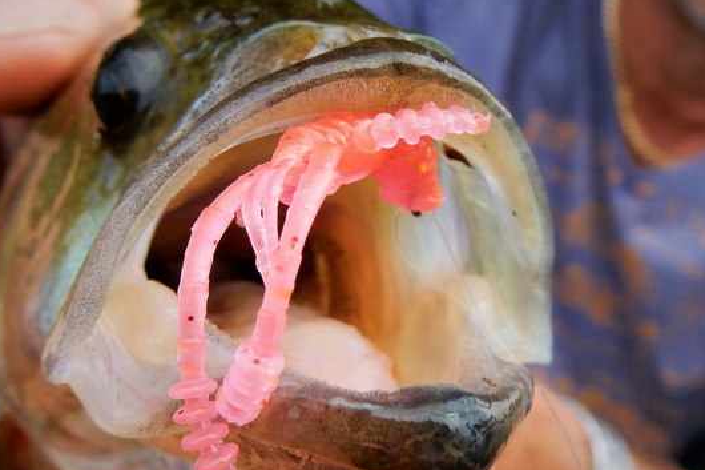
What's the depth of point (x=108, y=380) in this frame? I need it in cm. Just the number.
16.3
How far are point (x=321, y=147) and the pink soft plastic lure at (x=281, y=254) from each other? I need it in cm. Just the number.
1.9
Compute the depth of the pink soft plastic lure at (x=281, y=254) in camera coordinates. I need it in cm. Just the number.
13.5
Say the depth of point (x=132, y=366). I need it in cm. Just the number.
16.2
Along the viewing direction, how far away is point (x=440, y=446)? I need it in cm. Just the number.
14.7
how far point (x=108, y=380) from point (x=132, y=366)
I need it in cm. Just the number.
0.5
